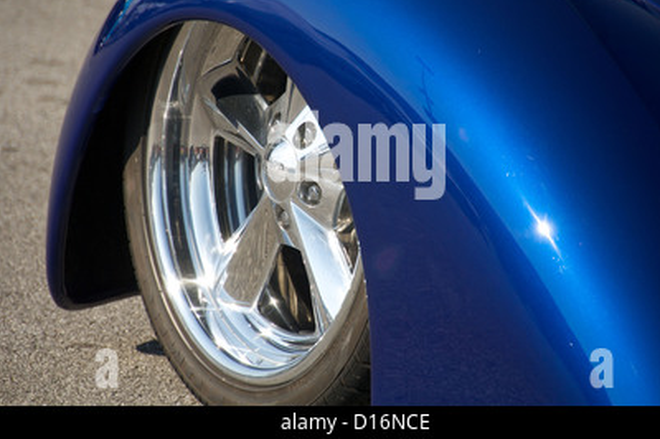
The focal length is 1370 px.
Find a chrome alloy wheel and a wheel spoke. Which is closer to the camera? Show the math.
Chrome alloy wheel: pixel (245, 210), depth: about 167.9 cm
Wheel spoke: pixel (322, 266), depth: about 151.2 cm
Compare the depths: 151.2 < 167.9
Closer: wheel spoke
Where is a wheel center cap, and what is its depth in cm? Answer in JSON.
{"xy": [281, 170], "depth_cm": 151.8}
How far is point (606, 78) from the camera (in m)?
1.194
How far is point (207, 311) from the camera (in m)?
1.609
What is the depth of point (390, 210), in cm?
122.5
